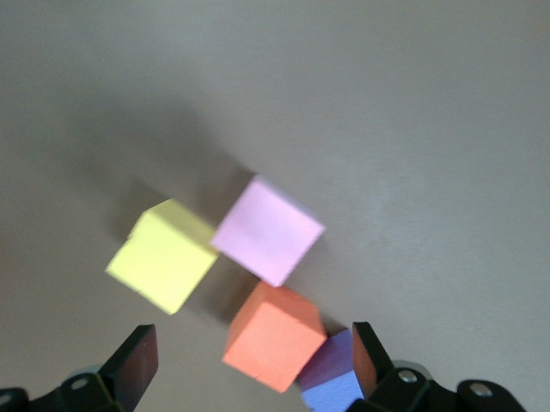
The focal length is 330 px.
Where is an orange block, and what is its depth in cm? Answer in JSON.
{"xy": [275, 335], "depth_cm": 26.4}
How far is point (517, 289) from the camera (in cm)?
32.1
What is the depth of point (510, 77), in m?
0.289
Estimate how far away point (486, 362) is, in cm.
33.4
